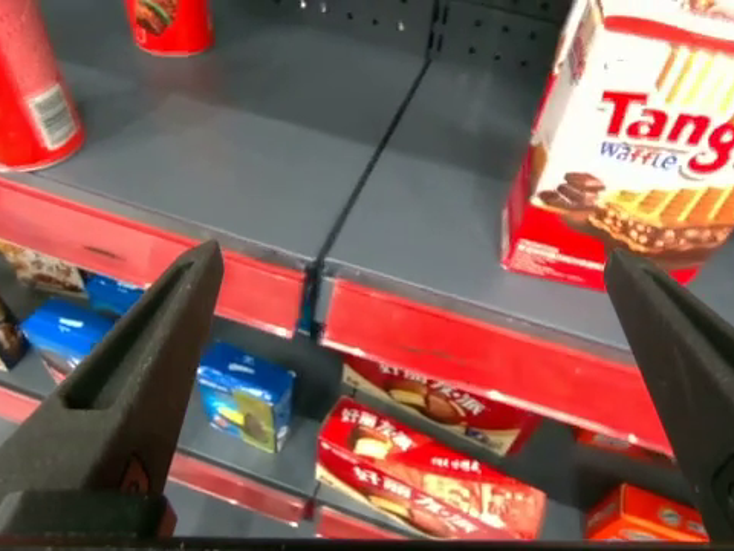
camera to the wafer box located at (669, 147) distance pls
Round it. around 22 cm
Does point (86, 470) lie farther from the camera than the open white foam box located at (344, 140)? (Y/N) not visible
